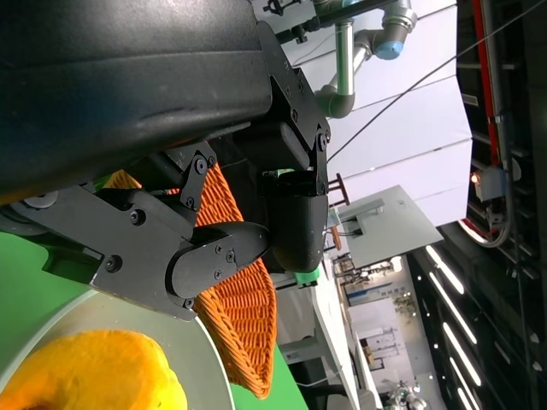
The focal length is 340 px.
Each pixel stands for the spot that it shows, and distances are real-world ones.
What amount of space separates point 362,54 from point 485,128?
3695mm

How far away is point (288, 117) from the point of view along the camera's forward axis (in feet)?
0.361

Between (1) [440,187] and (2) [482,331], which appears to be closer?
(1) [440,187]

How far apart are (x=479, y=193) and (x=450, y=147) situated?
2733mm

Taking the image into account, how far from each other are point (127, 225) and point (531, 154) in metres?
4.656

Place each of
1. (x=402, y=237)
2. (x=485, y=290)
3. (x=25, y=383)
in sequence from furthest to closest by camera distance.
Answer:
1. (x=485, y=290)
2. (x=402, y=237)
3. (x=25, y=383)

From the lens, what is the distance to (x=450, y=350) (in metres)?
5.227

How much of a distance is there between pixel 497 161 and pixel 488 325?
2.620 meters

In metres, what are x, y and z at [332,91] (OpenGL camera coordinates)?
(0.236, 0.496, -1.461)

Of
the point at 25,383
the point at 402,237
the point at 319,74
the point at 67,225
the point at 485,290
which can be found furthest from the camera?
the point at 485,290

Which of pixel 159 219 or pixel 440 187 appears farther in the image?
pixel 440 187

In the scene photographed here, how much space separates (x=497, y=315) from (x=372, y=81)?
4747 millimetres

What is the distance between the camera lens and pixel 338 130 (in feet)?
6.717

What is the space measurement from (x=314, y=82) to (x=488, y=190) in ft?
11.074

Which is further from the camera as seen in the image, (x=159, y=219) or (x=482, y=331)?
(x=482, y=331)

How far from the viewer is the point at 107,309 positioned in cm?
19.6

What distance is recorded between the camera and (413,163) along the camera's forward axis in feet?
6.734

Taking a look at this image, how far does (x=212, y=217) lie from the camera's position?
455 millimetres

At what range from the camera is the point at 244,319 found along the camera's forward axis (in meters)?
0.448

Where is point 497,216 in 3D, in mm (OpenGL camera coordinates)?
(2835, -142, -4320)

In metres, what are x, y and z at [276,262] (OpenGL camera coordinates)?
(-0.006, -0.163, -0.966)

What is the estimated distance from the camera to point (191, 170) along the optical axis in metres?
0.120

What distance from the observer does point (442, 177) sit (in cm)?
212.5
